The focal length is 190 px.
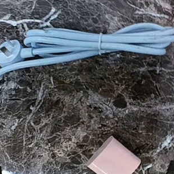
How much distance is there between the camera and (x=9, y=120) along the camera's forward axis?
0.225 meters

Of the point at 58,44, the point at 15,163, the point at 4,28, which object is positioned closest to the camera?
the point at 58,44

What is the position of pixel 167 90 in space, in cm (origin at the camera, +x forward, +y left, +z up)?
(22.8, -10.0, -0.5)

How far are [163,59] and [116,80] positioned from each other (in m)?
0.067

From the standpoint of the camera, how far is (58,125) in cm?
22.4

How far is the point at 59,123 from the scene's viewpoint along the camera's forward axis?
0.225m

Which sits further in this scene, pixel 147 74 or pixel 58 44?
pixel 147 74

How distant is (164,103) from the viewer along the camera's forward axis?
226mm

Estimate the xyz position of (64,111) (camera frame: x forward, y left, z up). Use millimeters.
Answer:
(226, 26, -29)

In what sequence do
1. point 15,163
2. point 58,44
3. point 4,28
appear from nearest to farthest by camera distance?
point 58,44, point 15,163, point 4,28

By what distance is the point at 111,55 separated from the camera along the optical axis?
0.234 metres

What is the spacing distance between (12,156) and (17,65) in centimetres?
11.3

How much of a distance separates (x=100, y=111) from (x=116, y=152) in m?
0.054

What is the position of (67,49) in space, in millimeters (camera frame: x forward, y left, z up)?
(210, 21, 41)

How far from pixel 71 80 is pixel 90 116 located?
4.8 cm

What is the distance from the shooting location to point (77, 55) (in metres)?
0.210

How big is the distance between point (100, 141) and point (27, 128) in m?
0.088

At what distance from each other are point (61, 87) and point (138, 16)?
0.137 metres

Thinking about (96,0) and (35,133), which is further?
(96,0)

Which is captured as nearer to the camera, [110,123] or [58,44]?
[58,44]

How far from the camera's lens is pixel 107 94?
228 millimetres

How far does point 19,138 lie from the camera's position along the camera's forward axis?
223mm

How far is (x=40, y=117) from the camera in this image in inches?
8.88
